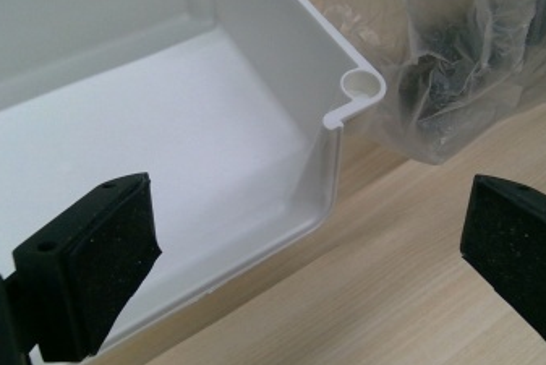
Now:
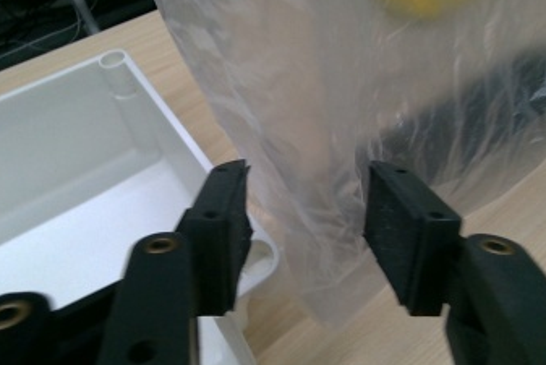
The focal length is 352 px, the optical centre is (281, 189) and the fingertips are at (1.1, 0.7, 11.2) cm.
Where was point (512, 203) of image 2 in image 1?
out of view
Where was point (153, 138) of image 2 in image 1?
[212, 3]
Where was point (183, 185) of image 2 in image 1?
[244, 55]
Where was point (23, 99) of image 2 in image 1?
out of view
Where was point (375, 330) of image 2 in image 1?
[428, 199]
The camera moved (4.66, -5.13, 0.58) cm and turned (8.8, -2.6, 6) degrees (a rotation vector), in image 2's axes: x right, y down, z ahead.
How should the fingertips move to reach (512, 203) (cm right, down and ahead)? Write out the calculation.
In image 1: out of view, so can't triangulate
Depth ≈ 24.0 cm
Right of the camera ≈ 15.9 cm
Down from the camera ≈ 1.0 cm
Offset = (right, down, depth) − fingertips = (15.9, 1.0, 24.0) − (1.1, 0.7, 11.2) = (14.8, 0.3, 12.8) cm
Is that point where the fingertips would close? no
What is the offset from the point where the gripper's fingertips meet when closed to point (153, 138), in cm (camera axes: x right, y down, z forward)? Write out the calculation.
In image 1: (212, 3)
Lens distortion: small
Without the rotation = (212, 3) rotated by (-8.8, 2.6, -6) degrees = (217, 75)
Disparity in x = 217 − 153 = 64 px
Pixels from centre = 217 − 281 = -64 px
Depth = (focal length × move right − pixels from centre × move ahead) / disparity = (352 × 4.66 − (-64) × 0.58) / 64 = (1640.32 − (-37.12)) / 64 = 1677.44 / 64 = 26.2 cm
Right of the camera = (x − centre x) × depth / focal length = (153 − 281) × 26.2 / 352 = -9.5 cm
Down from the camera = (y − centre y) × depth / focal length = (138 − 189) × 26.2 / 352 = -3.8 cm
Offset = (right, down, depth) − fingertips = (-9.5, -3.8, 26.2) − (1.1, 0.7, 11.2) = (-10.6, -4.5, 15.0) cm
Is that point where the fingertips would close? no
